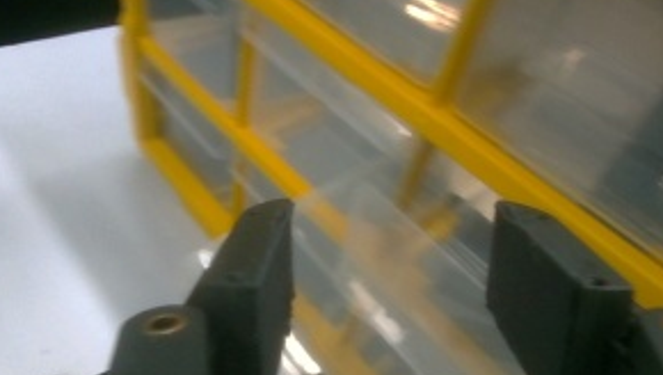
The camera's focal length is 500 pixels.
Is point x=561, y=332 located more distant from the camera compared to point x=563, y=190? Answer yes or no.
No.
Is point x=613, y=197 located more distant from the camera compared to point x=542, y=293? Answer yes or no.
Yes.
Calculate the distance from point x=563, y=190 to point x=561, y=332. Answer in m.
0.107 m.
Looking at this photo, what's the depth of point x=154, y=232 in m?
0.390 m.
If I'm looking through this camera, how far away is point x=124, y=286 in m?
0.351 m.
